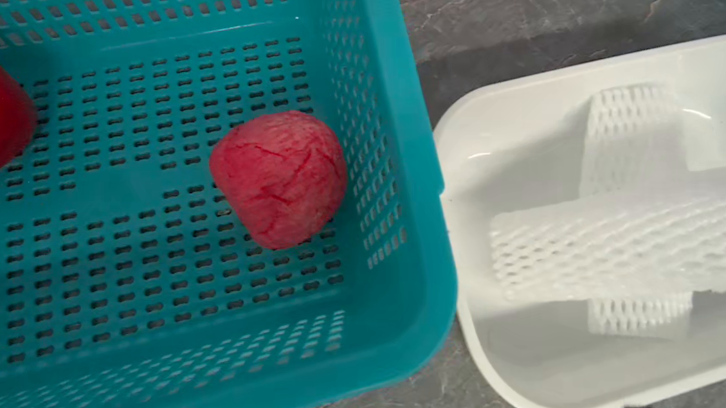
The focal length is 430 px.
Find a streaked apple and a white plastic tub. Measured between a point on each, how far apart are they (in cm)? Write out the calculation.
Streaked apple: pixel (279, 179), depth ≈ 21.7 cm
White plastic tub: pixel (549, 365), depth ≈ 26.3 cm
Offset across the image ≈ 18.3 cm
Depth offset = 26.3 - 21.7 = 4.6 cm
Total distance = √(offset across the image² + depth offset²) = √(18.3² + 4.6²) = 18.9 cm
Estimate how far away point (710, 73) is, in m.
0.278
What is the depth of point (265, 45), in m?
0.308
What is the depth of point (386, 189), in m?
0.207
